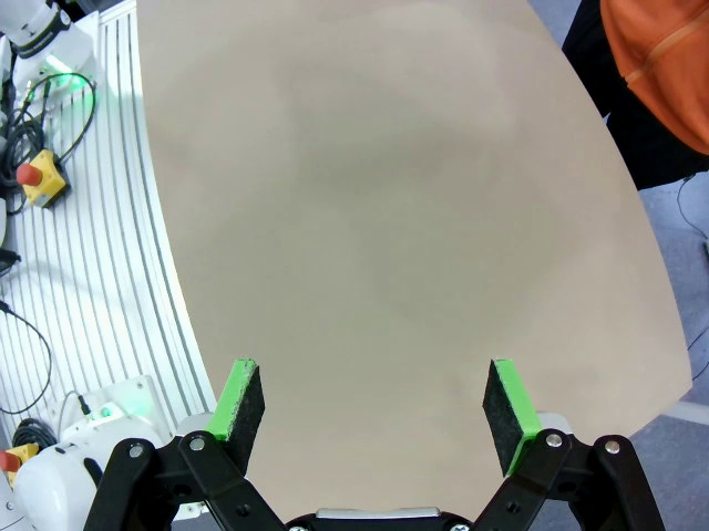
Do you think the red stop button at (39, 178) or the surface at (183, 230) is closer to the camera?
The surface at (183, 230)
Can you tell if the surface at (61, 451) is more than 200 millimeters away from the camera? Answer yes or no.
Yes
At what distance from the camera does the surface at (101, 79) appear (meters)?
0.642 meters
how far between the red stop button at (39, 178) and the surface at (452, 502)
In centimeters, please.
80.0 centimeters
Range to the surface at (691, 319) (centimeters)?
129.3 centimeters
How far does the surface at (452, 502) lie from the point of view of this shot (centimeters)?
40.0 centimeters
